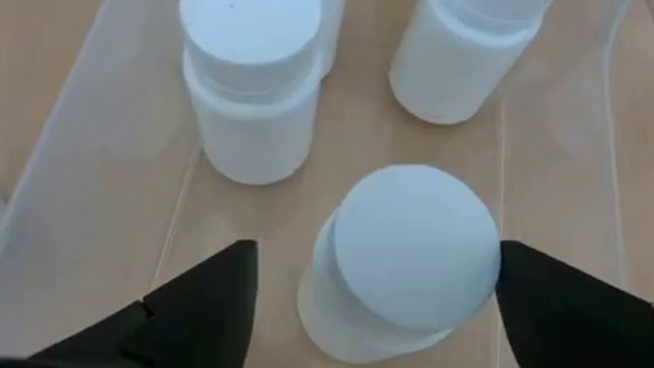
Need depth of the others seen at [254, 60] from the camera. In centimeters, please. 11.8
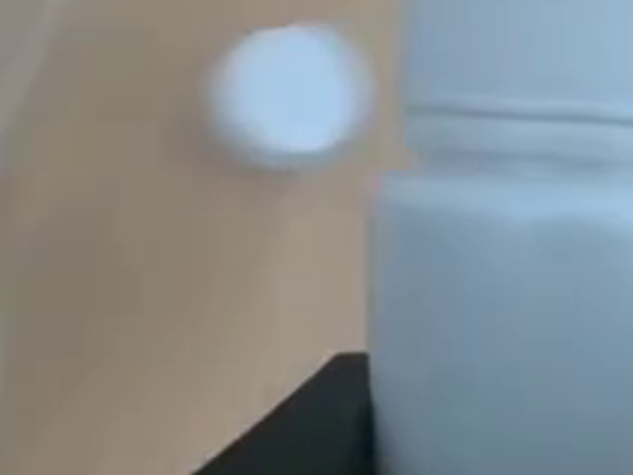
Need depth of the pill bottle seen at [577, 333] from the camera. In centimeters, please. 7.8
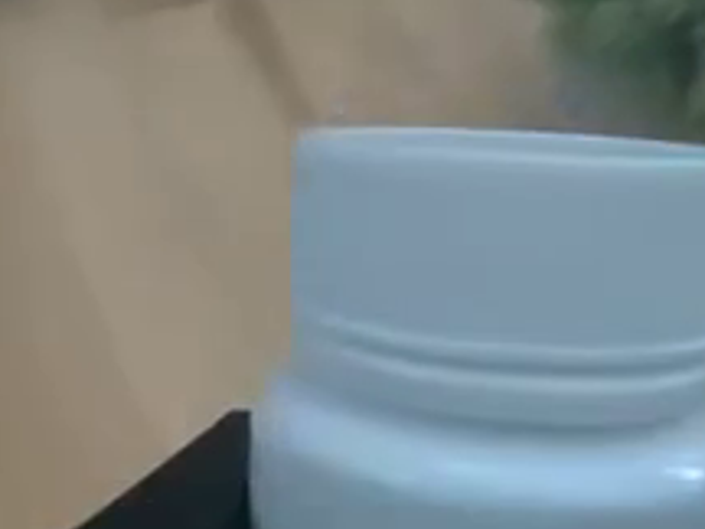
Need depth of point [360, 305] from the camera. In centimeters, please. 8.1
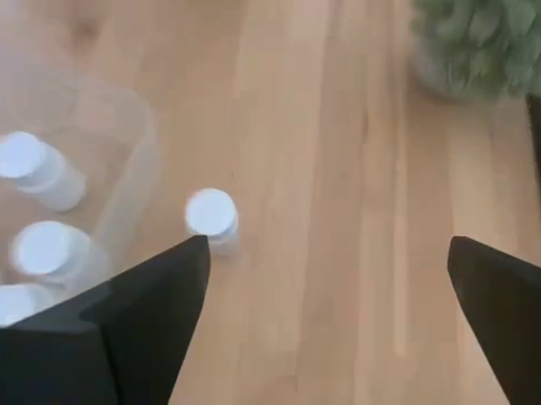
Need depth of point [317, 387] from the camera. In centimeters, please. 30.4
